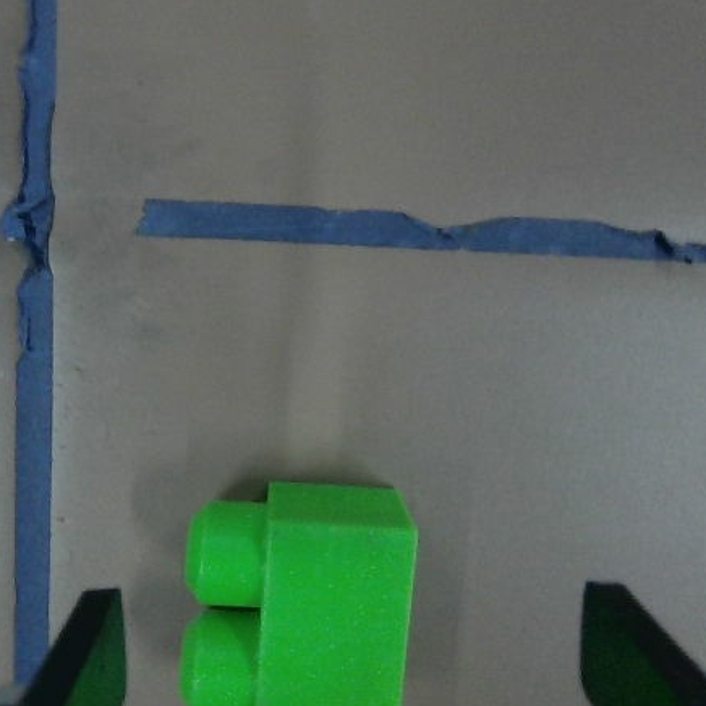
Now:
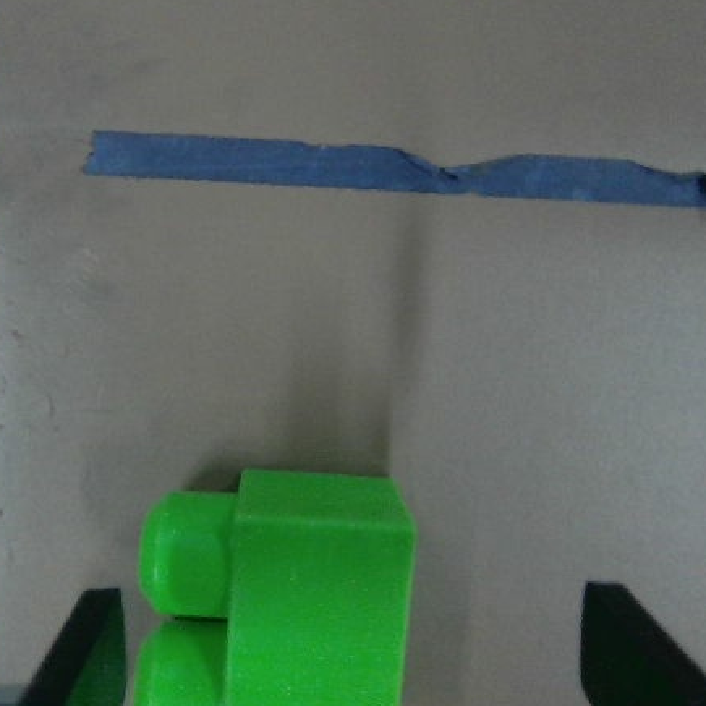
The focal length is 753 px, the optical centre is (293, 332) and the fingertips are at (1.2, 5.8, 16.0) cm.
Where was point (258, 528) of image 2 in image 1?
[284, 532]
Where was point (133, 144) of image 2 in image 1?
[179, 210]
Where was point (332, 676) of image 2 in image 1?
[347, 657]
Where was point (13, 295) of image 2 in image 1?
[76, 336]
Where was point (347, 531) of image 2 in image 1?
[359, 535]
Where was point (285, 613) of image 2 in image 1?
[308, 603]
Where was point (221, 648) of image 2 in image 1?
[254, 633]
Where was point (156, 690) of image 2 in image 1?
[199, 669]
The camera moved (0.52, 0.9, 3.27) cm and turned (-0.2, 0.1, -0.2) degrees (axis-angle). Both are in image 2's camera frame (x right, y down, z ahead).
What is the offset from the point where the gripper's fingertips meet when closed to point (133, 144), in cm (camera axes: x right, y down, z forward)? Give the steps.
Match in image 1: (179, 210)
Lens distortion: small
With the camera's turn undone = (179, 210) rotated by (0.2, -0.1, 0.2) degrees = (178, 207)
Shift in y = 207 − 144 = 63 px
Pixels from centre = 207 − 332 = -125 px
Depth = (focal length × move down − pixels from centre × move ahead) ÷ shift = (753 × 0.9 − (-125) × 3.27) ÷ 63 = (677.7 − (-408.75)) ÷ 63 = 1086.45 ÷ 63 = 17.2 cm
Right of the camera = (x − centre x) × depth ÷ focal length = (133 − 293) × 17.2 ÷ 753 = -3.7 cm
Down from the camera = (y − centre y) × depth ÷ focal length = (144 − 332) × 17.2 ÷ 753 = -4.3 cm
Offset = (right, down, depth) − fingertips = (-3.7, -4.3, 17.2) − (1.2, 5.8, 16.0) = (-4.9, -10.1, 1.2) cm
Would the fingertips close on that exact spot? no
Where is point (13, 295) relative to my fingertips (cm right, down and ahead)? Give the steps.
Match in image 1: (76, 336)
Lens distortion: small
With the camera's turn undone = (76, 336) rotated by (0.2, -0.1, 0.2) degrees = (75, 333)
Shift in x = 75 − 13 = 62 px
Pixels from centre = 75 − 293 = -218 px
Depth = (focal length × move right − pixels from centre × move ahead) ÷ shift = (753 × 0.52 − (-218) × 3.27) ÷ 62 = (391.56 − (-712.86)) ÷ 62 = 1104.42 ÷ 62 = 17.8 cm
Right of the camera = (x − centre x) × depth ÷ focal length = (13 − 293) × 17.8 ÷ 753 = -6.6 cm
Down from the camera = (y − centre y) × depth ÷ focal length = (295 − 332) × 17.8 ÷ 753 = -0.9 cm
Offset = (right, down, depth) − fingertips = (-6.6, -0.9, 17.8) − (1.2, 5.8, 16.0) = (-7.8, -6.7, 1.8) cm
Would the fingertips close on that exact spot? no
